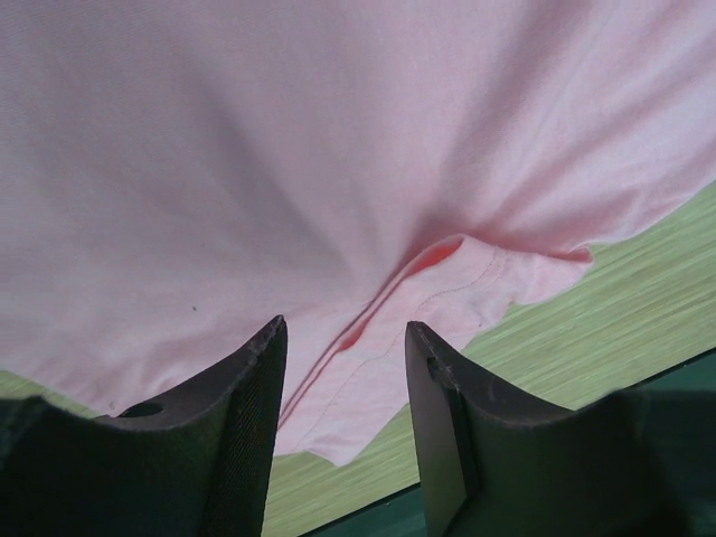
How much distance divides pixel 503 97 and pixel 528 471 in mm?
130

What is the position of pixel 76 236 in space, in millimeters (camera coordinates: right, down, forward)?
(-95, -12, 147)

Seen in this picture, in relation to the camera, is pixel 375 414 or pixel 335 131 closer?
pixel 335 131

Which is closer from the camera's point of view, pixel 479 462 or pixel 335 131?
pixel 479 462

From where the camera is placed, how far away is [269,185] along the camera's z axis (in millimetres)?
150

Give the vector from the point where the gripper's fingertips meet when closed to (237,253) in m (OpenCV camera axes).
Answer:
(-0.042, -0.025, 0.015)

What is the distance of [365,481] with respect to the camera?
302mm

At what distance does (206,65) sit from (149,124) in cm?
2.5

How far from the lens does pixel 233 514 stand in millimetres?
75

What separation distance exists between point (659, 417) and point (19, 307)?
19.3 cm

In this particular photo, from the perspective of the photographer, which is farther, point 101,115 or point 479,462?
point 101,115

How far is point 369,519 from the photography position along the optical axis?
13.30 inches

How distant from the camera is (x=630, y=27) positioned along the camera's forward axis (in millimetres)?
142

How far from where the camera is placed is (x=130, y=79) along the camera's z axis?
122 millimetres

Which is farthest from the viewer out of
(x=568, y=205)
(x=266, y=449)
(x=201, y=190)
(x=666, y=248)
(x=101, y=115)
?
(x=666, y=248)

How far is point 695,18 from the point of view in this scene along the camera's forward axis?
14.6cm

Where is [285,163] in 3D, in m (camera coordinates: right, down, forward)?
(-0.024, -0.036, 0.147)

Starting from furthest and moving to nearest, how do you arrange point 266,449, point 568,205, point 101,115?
point 568,205
point 101,115
point 266,449

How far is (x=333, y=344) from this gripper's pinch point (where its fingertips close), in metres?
0.061

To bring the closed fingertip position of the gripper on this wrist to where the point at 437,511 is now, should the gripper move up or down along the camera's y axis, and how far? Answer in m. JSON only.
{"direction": "down", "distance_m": 0.032}

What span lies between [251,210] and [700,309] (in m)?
0.266

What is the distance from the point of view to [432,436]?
0.096 meters

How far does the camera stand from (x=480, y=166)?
163 mm

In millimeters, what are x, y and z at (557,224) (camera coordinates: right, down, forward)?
(86, -20, 190)

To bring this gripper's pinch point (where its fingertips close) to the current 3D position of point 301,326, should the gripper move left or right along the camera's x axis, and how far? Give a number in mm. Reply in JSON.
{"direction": "left", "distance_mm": 22}

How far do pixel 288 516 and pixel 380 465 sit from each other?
80 millimetres

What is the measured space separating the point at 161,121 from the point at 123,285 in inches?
2.61
